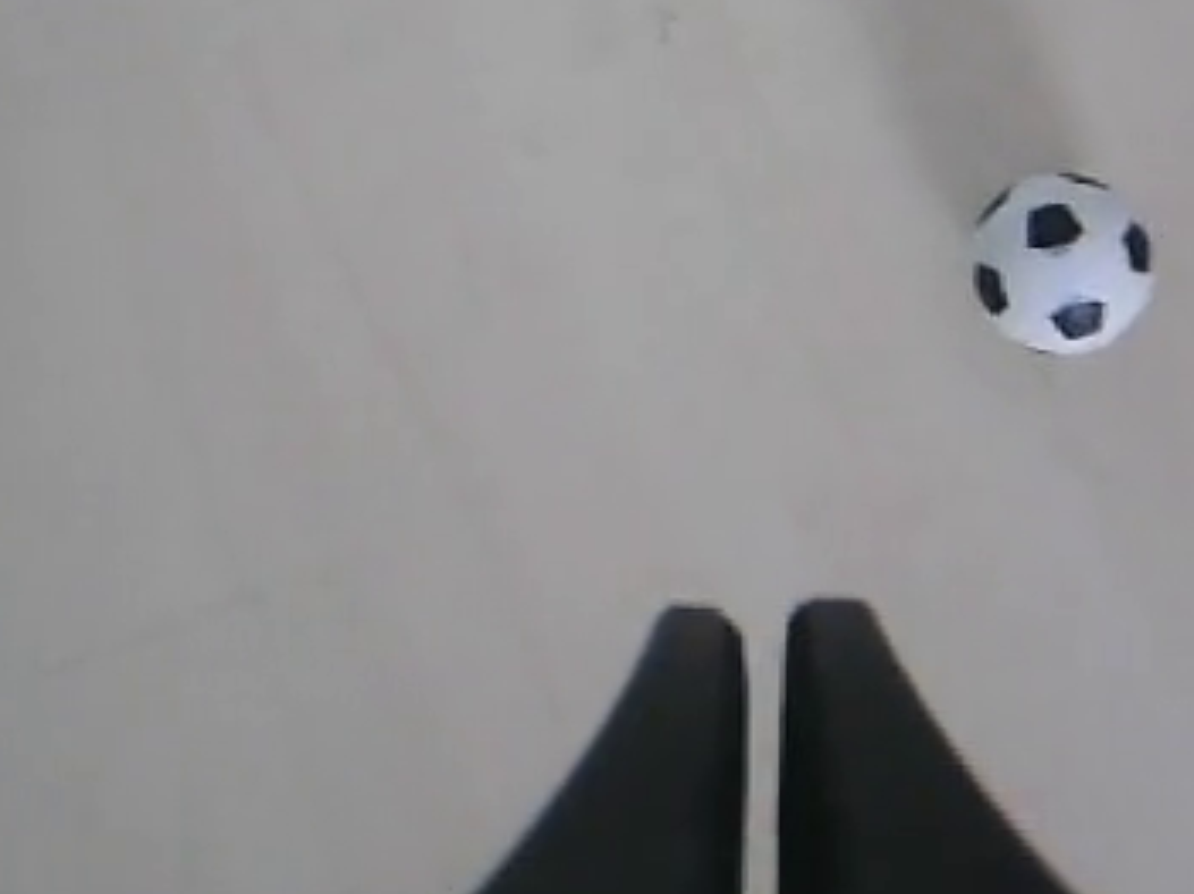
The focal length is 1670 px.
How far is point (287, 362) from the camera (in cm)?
36.4
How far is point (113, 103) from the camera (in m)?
0.384
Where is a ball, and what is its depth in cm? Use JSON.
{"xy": [1063, 246], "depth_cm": 30.8}
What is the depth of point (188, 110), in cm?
38.1
